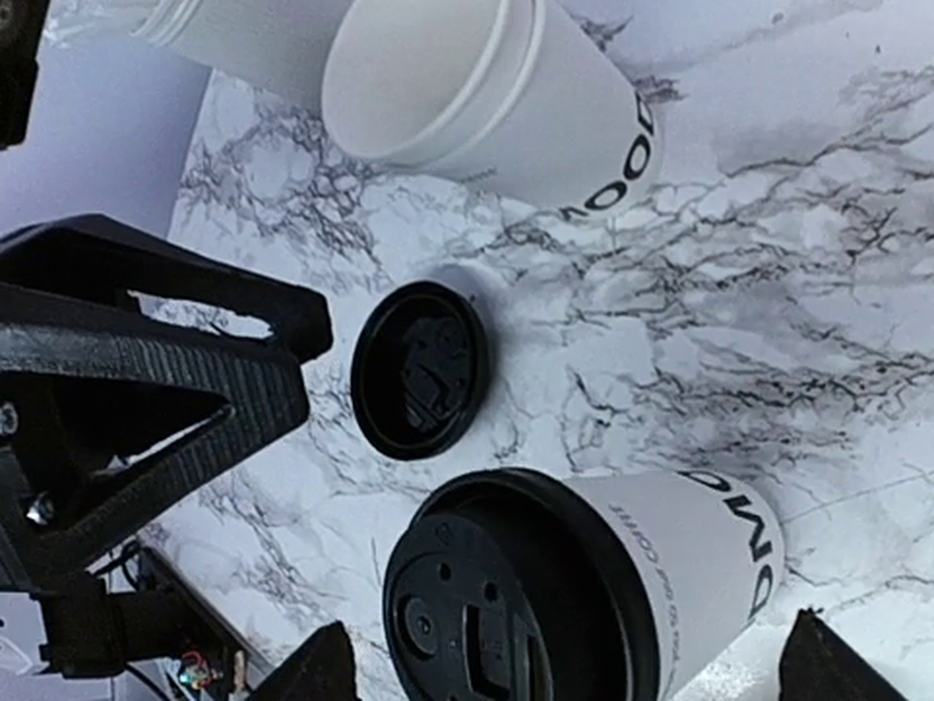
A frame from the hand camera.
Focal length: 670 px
**In order to align with the black lid at column 419, row 382, should the arm translate left or right?**
Left

**Estimate the distance from the fingertips to the cup at column 524, row 76.**
15.9 cm

**How deep is the black lid at column 419, row 382 relative to the fingertips, in the gripper's pointing direction?**
23.3 cm

